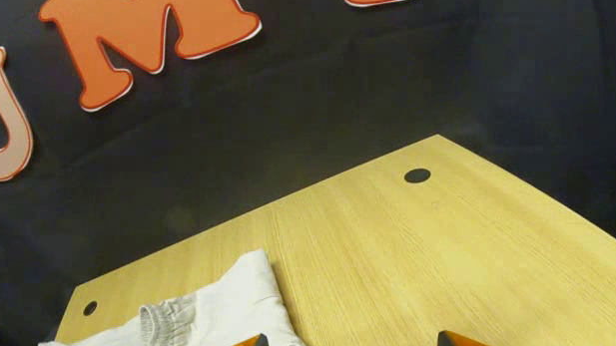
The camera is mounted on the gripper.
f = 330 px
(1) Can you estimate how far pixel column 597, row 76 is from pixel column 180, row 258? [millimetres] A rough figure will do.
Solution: About 1103 mm apart.
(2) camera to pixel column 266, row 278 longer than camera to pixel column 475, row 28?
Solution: no
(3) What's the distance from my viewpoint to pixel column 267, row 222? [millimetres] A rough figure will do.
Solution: Looks like 703 mm.
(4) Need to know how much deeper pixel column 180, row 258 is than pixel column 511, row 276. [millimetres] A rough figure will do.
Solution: 363 mm farther.
